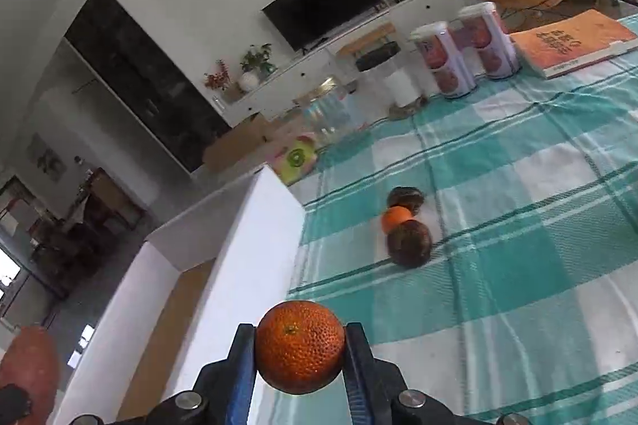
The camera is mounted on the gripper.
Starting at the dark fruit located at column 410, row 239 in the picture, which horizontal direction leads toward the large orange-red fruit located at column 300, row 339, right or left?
Left
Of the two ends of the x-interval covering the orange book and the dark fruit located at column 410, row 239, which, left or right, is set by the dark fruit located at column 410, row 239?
Left
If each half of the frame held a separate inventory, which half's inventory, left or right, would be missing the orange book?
Left
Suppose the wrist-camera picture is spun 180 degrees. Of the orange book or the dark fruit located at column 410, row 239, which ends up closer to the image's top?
The dark fruit
